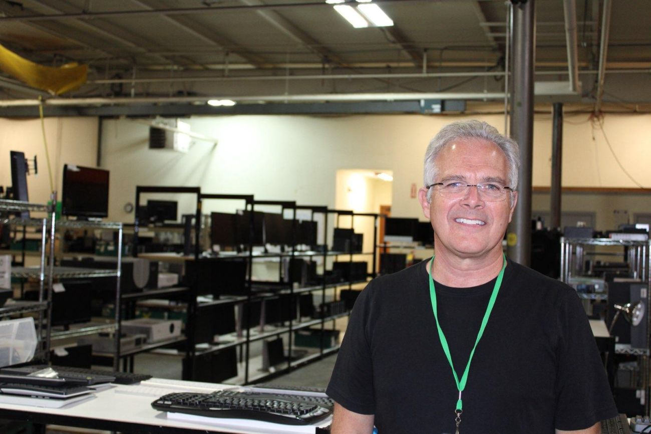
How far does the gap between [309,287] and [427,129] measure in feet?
15.0

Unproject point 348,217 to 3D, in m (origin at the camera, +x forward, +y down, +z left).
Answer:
(12.93, 0.01, -0.42)

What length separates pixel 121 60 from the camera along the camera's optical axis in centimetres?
1123

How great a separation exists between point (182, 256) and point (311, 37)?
14.0ft

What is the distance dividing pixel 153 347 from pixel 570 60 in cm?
492

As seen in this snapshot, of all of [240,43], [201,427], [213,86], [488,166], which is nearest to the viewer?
[488,166]

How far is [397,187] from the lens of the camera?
1152 cm

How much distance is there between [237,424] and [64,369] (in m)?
0.89

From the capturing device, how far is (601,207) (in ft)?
36.6

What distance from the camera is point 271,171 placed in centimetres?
1217

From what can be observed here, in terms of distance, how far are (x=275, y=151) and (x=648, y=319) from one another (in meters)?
8.27

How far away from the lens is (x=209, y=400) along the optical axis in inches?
80.0

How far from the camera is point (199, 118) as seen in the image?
12.6m

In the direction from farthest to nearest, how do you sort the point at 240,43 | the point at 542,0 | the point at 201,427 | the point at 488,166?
the point at 240,43 > the point at 542,0 > the point at 201,427 > the point at 488,166

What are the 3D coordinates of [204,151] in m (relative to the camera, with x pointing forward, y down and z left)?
(12.52, -1.17, 2.14)

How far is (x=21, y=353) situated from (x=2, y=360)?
87 mm

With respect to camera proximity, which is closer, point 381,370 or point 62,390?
point 381,370

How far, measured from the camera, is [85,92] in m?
12.2

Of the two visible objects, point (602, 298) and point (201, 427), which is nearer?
point (201, 427)

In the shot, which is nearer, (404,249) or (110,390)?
(110,390)

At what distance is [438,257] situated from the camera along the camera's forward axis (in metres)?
1.43

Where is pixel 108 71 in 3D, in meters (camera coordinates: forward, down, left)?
(11.72, -2.41, 3.59)

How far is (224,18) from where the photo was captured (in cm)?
872
